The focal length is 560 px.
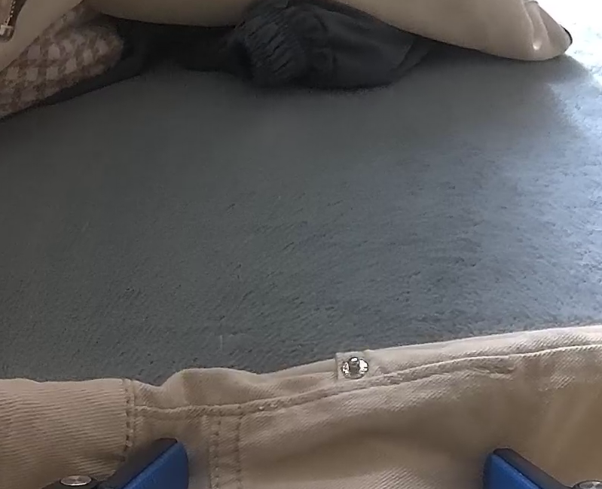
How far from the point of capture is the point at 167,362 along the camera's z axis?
17.9 cm

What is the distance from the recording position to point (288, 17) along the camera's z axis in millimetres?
274

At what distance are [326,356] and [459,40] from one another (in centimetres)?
23.0

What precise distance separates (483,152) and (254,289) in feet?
0.455

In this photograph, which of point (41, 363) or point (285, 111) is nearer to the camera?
point (41, 363)

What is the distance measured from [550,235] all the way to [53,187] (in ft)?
0.720

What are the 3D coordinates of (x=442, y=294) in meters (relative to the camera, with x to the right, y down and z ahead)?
(0.051, 0.017, 0.203)

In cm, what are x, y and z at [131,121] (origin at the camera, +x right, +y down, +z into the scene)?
(-8.6, -6.4, 27.7)

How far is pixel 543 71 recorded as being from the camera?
0.341m

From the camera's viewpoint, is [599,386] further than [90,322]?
No

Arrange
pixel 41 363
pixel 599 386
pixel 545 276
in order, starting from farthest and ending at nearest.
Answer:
pixel 545 276 → pixel 41 363 → pixel 599 386

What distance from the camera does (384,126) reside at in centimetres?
27.7

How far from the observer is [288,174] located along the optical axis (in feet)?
0.811

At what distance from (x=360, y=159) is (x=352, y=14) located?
92mm

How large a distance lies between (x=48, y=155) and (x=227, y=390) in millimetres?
175

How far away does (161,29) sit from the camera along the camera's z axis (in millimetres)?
317

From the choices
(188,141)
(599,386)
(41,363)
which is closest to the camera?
(599,386)

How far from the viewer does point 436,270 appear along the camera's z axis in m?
0.211

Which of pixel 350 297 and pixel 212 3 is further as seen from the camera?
pixel 212 3

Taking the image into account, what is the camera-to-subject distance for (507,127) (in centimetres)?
28.6

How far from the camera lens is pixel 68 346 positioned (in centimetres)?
18.2

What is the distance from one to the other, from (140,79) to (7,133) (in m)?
0.080

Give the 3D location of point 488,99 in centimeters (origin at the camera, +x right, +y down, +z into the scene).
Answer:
(10.4, -8.5, 30.5)
